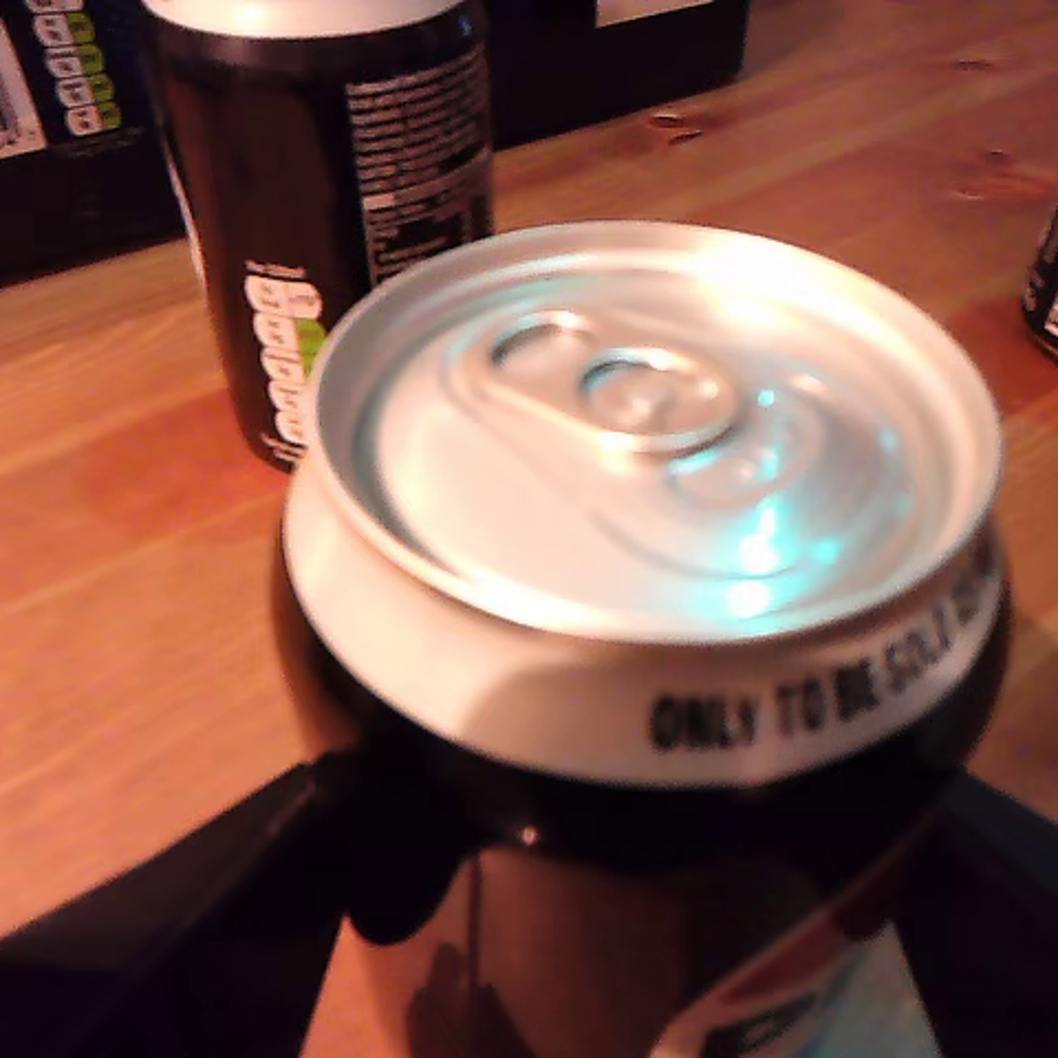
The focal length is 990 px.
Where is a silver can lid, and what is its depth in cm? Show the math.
Position in the image: (629, 430)
Edge pixels: (314, 433), (999, 433)
Size in pixels = 999 - 314 = 685 px
True size ≈ 5.0 cm
Distance = focal length × true size / size in pixels = 990 × 5.0 / 685 = 7.2 cm
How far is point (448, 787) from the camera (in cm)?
6.5
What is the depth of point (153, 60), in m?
0.18
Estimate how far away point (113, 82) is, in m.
0.29
